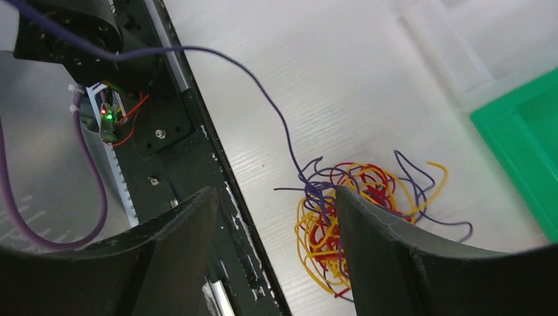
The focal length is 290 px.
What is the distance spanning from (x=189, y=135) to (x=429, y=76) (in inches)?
9.93

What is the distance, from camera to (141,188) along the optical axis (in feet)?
1.060

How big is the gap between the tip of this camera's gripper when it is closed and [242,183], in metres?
0.155

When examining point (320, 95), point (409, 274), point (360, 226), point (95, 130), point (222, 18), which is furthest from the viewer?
point (95, 130)

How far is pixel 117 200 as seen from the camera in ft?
1.087

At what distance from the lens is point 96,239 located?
0.333 metres

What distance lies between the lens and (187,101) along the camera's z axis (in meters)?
0.322

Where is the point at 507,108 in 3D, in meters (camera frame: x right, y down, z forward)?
(0.168, -0.037, 0.206)

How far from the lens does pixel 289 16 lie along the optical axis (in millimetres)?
305

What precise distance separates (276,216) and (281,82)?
140 mm

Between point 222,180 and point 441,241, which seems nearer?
point 441,241

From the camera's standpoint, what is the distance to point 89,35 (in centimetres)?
22.6

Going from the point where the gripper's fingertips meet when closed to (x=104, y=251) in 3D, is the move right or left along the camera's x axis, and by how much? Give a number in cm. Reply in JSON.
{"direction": "left", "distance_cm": 3.9}

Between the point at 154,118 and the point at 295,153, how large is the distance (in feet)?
0.541

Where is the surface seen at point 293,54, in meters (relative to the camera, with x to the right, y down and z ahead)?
(0.017, -0.110, 0.300)

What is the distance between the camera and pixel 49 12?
0.199 m

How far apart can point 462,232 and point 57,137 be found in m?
0.469

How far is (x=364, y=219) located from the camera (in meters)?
0.099

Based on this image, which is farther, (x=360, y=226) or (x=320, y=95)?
(x=320, y=95)

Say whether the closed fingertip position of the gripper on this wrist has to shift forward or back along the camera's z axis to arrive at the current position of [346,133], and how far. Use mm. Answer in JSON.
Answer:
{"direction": "forward", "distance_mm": 130}

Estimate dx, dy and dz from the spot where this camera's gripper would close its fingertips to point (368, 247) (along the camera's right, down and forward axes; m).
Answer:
(0.032, 0.013, -0.055)

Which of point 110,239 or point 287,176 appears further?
point 287,176

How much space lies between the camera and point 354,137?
0.277m

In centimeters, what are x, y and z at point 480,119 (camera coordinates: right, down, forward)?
(16.1, -3.1, 22.3)

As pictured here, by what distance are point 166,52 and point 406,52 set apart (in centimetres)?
26.2

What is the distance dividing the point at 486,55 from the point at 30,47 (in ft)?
1.236

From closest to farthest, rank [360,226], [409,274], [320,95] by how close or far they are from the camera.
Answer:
[409,274], [360,226], [320,95]
